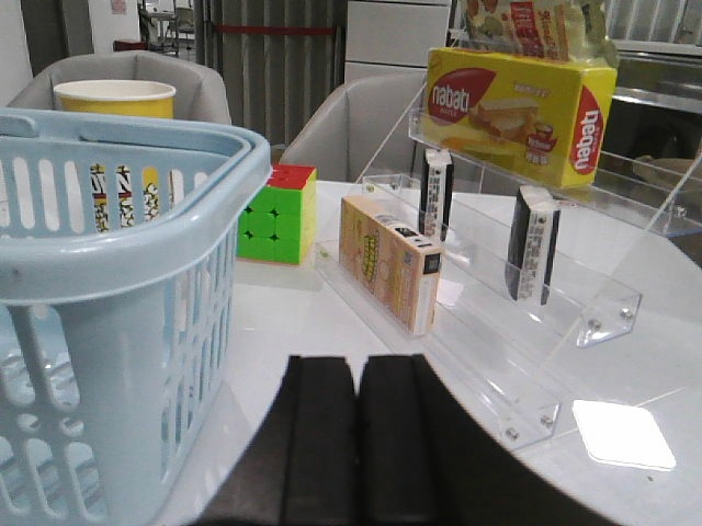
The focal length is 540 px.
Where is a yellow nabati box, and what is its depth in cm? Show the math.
Pixel: (530, 115)
Edges: (511, 169), (523, 57)
Size in pixels = √((523 - 511)² + (169 - 57)²) = 113 px
Physical size ≈ 9.1 cm
Distance from the camera = focal length · physical size / size in pixels = 540 · 9.1 / 113 = 43.5 cm
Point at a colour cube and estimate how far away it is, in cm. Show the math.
Pixel: (279, 221)
Edges: (274, 260), (282, 164)
Size in pixels = √((282 - 274)² + (260 - 164)²) = 96 px
Physical size ≈ 11.3 cm
Distance from the camera = focal length · physical size / size in pixels = 540 · 11.3 / 96 = 63.6 cm
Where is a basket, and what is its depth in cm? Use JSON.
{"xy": [115, 315], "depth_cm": 21.3}
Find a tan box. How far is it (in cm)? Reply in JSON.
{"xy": [396, 262], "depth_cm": 48.1}
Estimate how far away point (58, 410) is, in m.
0.237
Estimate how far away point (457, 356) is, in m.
0.465
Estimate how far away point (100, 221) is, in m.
0.403
